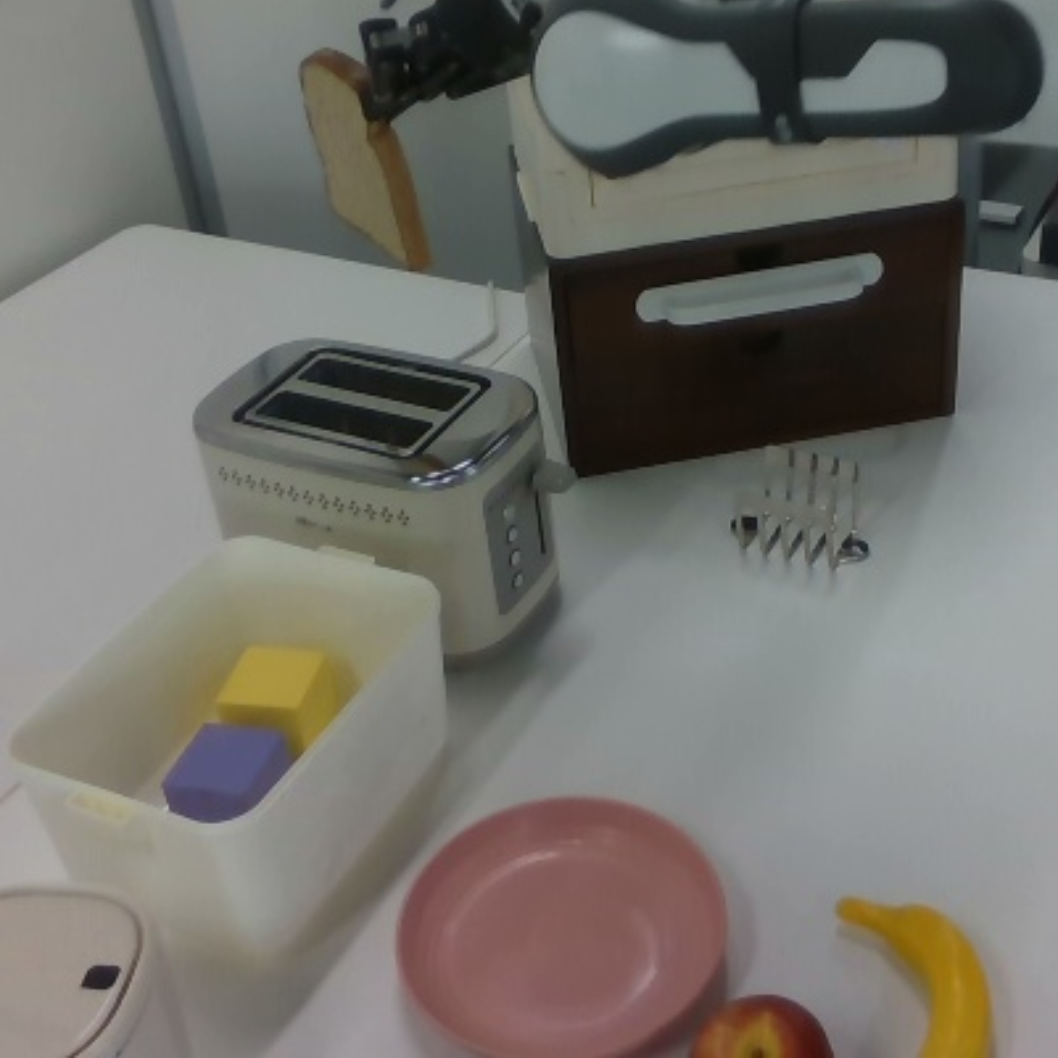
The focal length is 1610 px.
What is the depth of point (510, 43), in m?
0.93
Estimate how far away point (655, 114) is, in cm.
75.8
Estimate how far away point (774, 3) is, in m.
0.72
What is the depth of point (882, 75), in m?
0.69
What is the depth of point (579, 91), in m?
0.77
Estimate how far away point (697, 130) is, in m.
0.76
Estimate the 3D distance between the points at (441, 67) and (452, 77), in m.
0.04
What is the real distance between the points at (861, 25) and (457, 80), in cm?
37.5
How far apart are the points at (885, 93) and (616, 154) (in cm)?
14.4
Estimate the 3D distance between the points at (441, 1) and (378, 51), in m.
0.05
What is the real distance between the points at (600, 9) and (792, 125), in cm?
11.0
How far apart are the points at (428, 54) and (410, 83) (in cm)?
3.9
